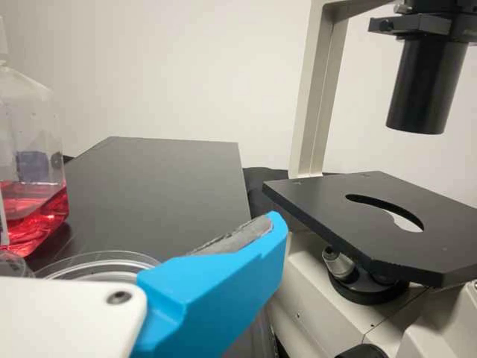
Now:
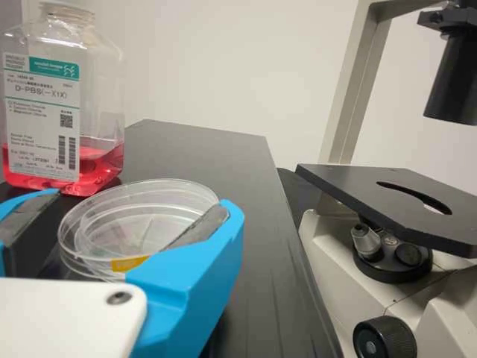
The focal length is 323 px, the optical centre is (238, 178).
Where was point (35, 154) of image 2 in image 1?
out of view
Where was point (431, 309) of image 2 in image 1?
[408, 339]
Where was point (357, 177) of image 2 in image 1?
[327, 191]
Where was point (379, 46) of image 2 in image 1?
[338, 48]
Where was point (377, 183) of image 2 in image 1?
[347, 196]
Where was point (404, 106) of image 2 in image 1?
[378, 93]
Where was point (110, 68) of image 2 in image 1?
[33, 110]
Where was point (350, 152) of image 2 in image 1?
[321, 157]
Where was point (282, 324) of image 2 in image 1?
out of view
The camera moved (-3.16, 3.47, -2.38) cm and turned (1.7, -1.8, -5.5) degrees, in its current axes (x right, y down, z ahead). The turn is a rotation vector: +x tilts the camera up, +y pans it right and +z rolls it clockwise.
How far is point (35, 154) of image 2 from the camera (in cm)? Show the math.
Same point in image 1: out of view, so can't triangulate
Depth ≈ 25.5 cm
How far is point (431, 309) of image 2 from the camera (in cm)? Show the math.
Same point in image 1: (408, 339)
Lens distortion: small
With the camera's turn undone = (408, 339) rotated by (-1.7, 1.8, 5.5) degrees = (407, 371)
Shift in y = 371 − 309 = 62 px
Pixels from centre = 371 − 178 = 193 px
Depth = (focal length × move down − pixels from centre × move ahead) / shift = (323 × 3.47 − 193 × (-2.38)) / 62 = (1120.81 − (-459.34)) / 62 = 1580.15 / 62 = 25.5 cm
